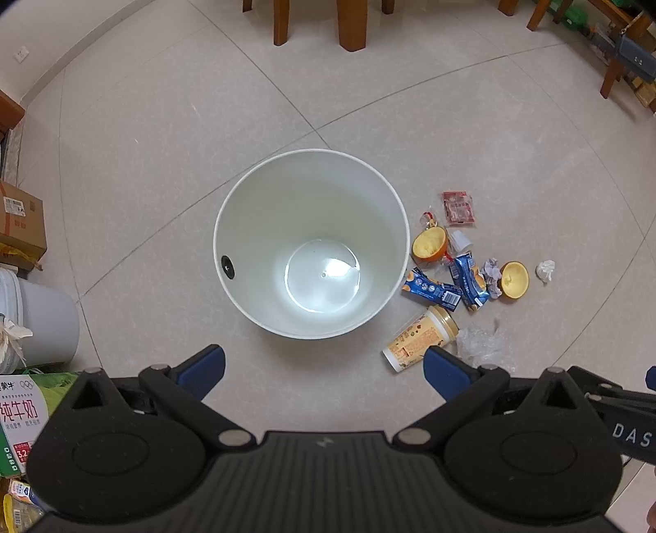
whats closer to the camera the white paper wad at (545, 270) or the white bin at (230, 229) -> The white bin.
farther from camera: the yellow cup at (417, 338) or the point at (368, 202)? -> The yellow cup at (417, 338).
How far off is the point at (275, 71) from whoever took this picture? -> About 29.3 inches.
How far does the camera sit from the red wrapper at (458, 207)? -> About 25.1 inches.
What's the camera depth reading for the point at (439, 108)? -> About 27.6 inches.
